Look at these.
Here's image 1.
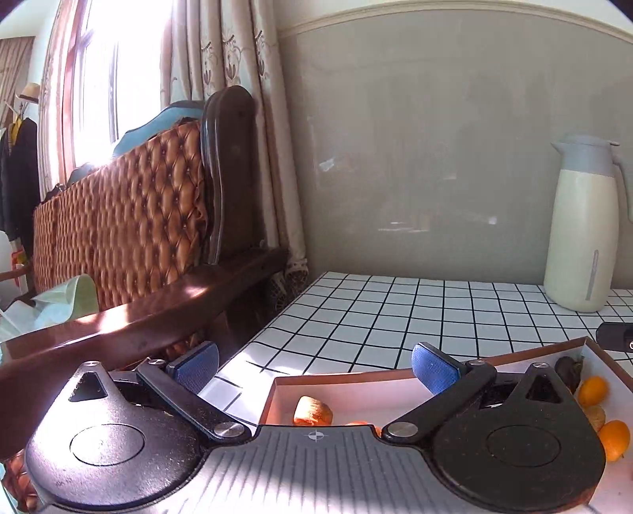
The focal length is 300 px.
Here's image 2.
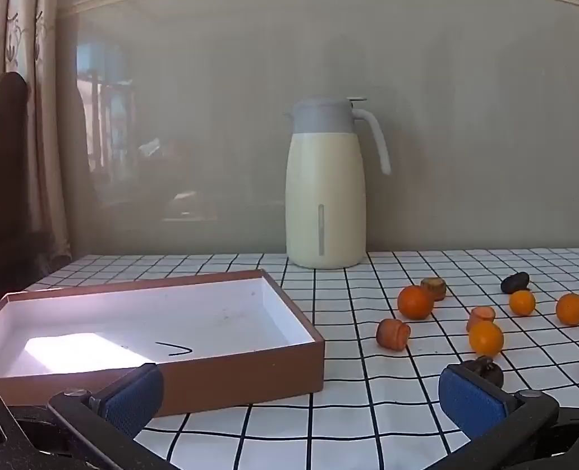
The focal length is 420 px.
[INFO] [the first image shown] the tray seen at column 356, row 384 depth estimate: 232 millimeters.
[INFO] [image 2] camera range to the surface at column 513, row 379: 312 millimeters.
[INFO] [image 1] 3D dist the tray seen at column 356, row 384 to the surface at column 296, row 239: 416 millimeters.
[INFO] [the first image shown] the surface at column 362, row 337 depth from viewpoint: 369 millimeters.
